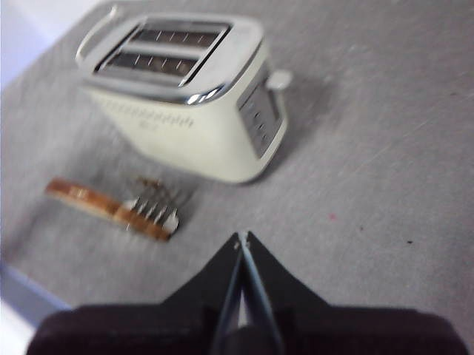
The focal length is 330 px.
gripper-frame offset to the toaster (cm)? -> 6.0 centimeters to the left, 3.4 centimeters up, 26.7 centimeters forward
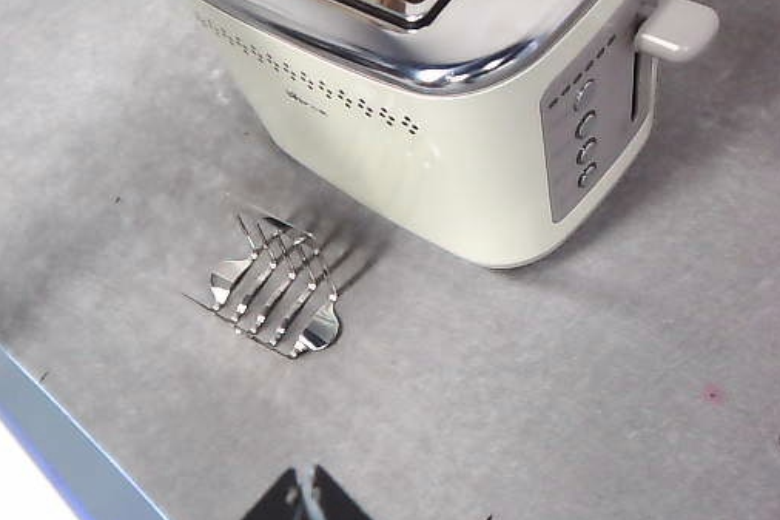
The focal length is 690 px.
gripper-frame offset to the toaster (cm)? -> 7.2 centimeters to the right, 5.9 centimeters up, 20.2 centimeters forward
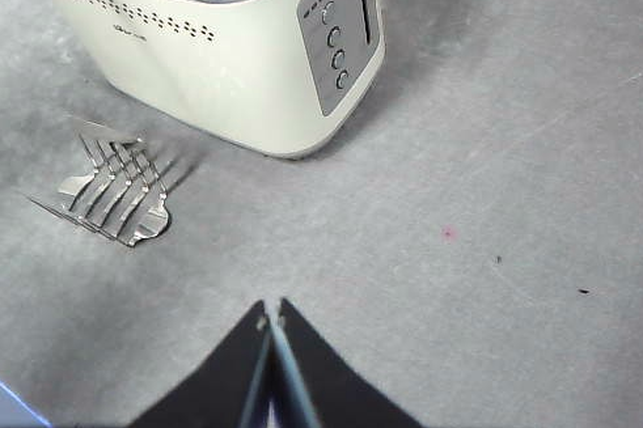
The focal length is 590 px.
gripper-frame offset to the toaster (cm)? -> 1.6 centimeters to the left, 3.8 centimeters up, 25.5 centimeters forward
